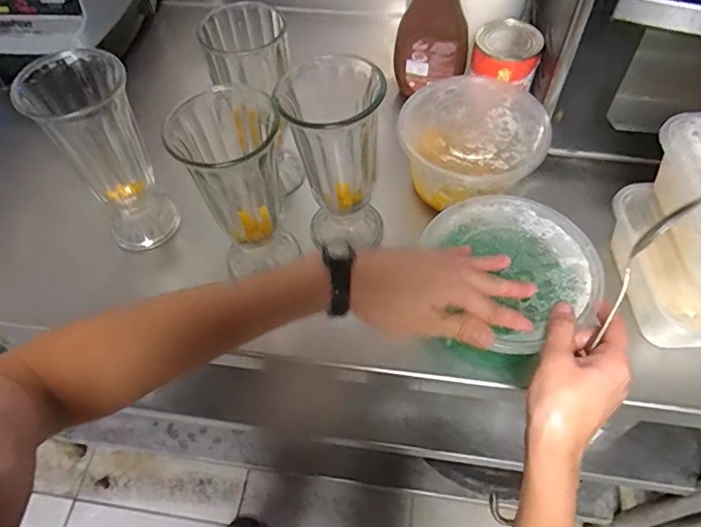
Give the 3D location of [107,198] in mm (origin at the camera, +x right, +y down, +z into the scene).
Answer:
(-236, -62, 508)

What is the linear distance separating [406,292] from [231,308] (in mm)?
117

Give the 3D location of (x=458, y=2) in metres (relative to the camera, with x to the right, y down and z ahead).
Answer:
(0.119, -0.286, 0.575)

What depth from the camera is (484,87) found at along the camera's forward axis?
0.551 m

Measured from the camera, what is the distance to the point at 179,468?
129.5 cm

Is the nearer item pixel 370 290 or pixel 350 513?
pixel 370 290

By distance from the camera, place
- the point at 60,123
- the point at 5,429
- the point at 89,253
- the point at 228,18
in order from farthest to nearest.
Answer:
the point at 89,253 → the point at 228,18 → the point at 60,123 → the point at 5,429

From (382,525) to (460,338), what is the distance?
98.7 centimetres

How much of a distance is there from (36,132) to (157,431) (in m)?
0.759

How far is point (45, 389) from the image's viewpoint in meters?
0.326

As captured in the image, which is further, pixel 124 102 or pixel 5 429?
pixel 124 102

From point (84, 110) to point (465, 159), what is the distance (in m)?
0.330

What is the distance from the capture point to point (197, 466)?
1.295 m

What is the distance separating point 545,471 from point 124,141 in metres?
0.423

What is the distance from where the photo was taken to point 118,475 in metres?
1.287

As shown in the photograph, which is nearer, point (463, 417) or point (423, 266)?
point (423, 266)

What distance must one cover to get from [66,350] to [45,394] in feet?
0.107

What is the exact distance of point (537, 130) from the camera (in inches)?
20.46

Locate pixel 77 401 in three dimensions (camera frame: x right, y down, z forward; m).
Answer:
(-0.175, 0.088, 0.337)

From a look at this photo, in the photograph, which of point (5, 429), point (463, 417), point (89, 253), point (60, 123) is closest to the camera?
point (5, 429)

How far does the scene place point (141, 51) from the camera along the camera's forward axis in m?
0.793

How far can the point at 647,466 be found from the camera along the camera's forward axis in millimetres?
790

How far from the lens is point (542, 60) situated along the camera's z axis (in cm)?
56.8
